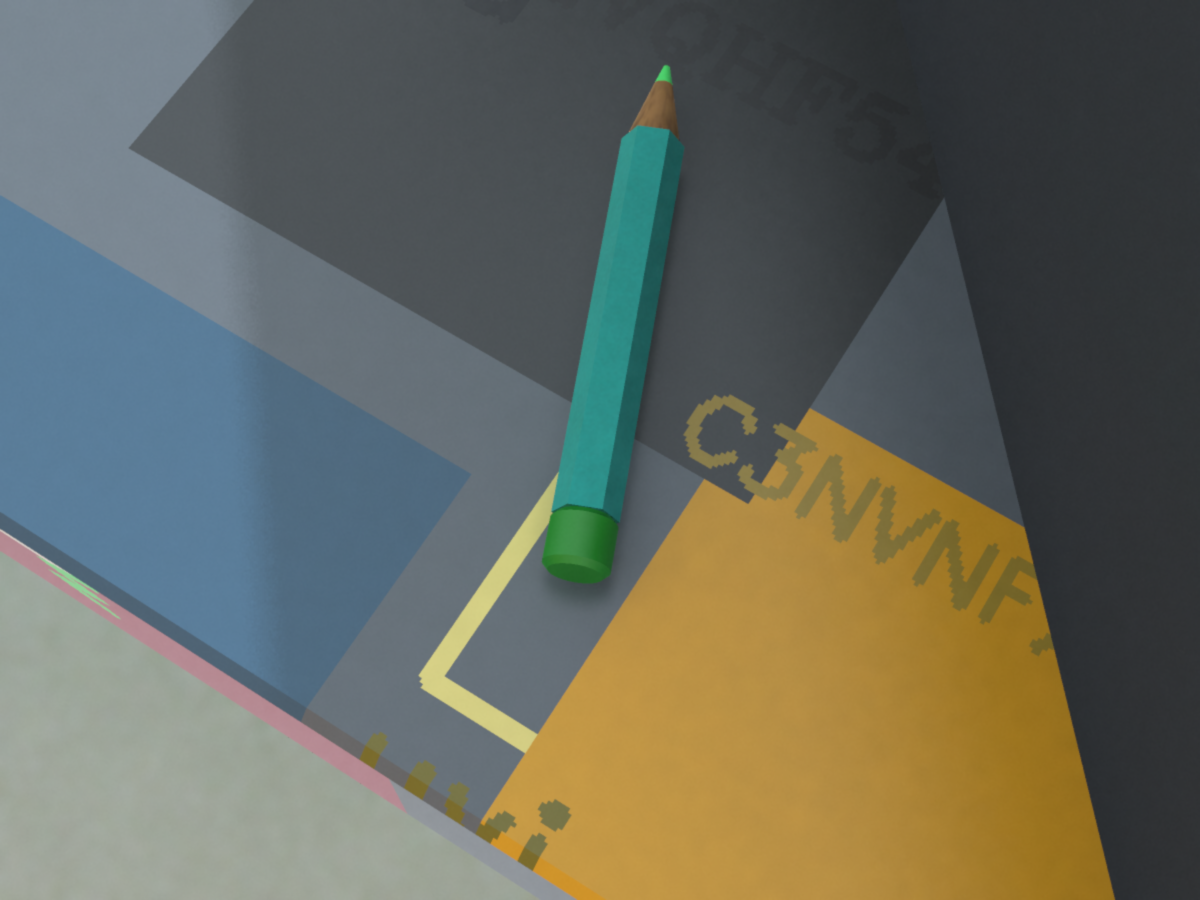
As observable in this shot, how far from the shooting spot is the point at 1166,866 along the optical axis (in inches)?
9.04

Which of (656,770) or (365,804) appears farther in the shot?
(365,804)

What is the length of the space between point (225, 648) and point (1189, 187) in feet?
0.501

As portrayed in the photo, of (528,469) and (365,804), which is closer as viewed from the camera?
(528,469)

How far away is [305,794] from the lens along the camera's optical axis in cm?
89.9

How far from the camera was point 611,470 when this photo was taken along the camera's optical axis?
0.882 ft

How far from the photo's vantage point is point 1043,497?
0.863ft

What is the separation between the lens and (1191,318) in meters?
0.198

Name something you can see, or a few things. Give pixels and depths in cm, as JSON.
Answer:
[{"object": "pencil", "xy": [616, 345], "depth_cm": 27.6}]

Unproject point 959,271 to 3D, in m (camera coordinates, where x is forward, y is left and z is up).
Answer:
(0.292, -0.059, 0.029)

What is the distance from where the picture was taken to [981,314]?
11.18 inches

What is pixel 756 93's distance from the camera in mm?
306

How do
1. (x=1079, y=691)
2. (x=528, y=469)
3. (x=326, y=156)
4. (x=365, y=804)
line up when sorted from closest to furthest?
(x=1079, y=691), (x=528, y=469), (x=326, y=156), (x=365, y=804)

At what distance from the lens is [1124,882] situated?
248mm

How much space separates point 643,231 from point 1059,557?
8.2cm

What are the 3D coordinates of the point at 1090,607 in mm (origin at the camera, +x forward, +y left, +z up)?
(247, -68, -22)

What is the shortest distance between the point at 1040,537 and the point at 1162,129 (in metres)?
0.083

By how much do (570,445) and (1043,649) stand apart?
0.077 metres
